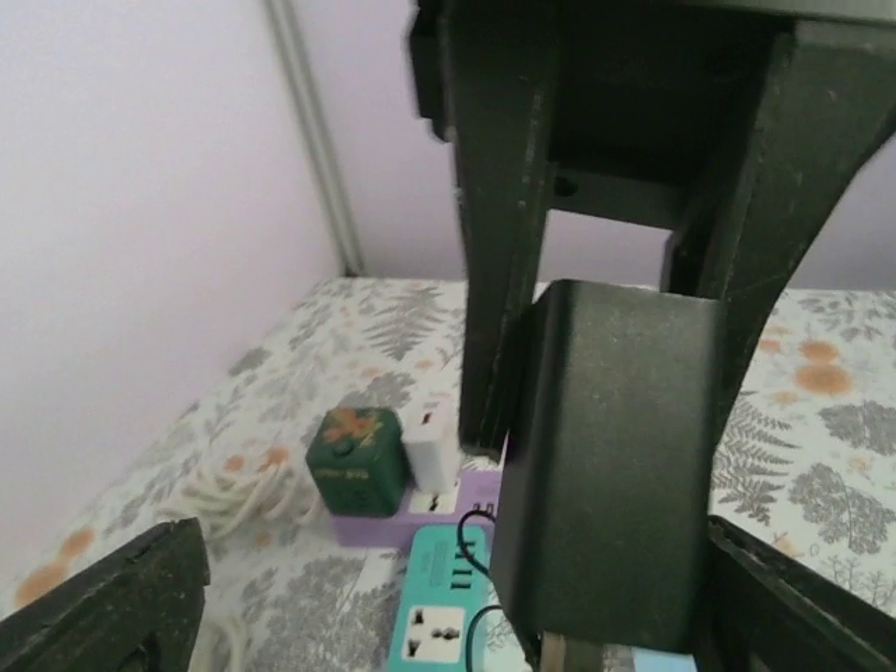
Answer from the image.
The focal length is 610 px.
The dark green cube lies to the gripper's left.
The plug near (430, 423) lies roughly thirty-four centimetres from the fingertips.
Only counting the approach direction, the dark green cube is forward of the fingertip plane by twenty-six centimetres.
